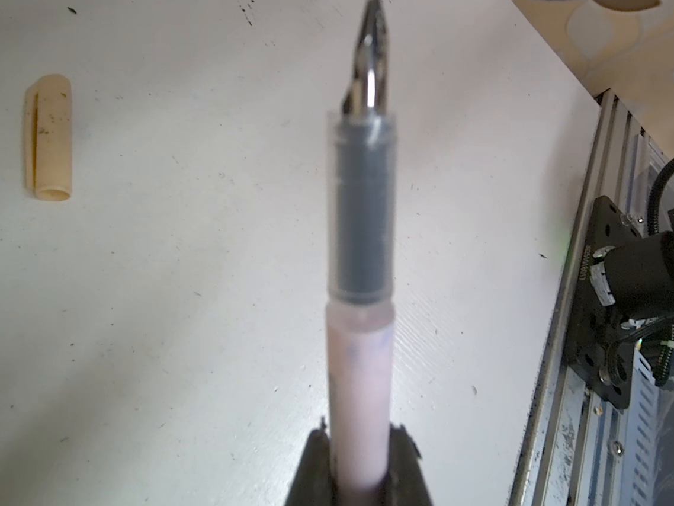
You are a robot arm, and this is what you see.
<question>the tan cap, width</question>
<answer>Around 2.5 cm</answer>
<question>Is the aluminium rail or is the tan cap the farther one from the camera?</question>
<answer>The aluminium rail</answer>
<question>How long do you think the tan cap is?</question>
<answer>Around 5.8 cm</answer>
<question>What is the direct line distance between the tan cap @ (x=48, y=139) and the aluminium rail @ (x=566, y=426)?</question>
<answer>Around 35.8 cm</answer>
